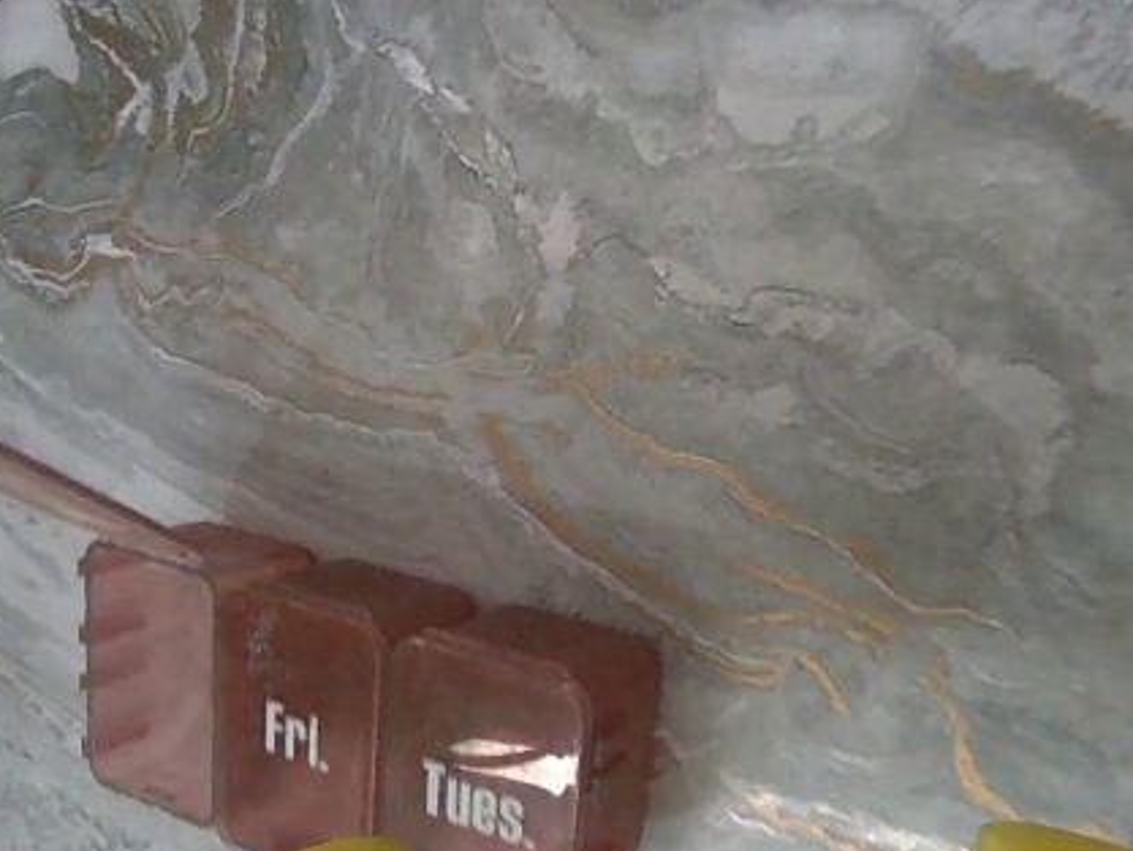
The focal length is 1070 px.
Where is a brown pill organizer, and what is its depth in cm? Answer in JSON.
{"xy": [286, 697], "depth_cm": 13.7}
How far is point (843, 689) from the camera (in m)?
0.130
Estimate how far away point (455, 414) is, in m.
0.148
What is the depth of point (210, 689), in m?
0.143
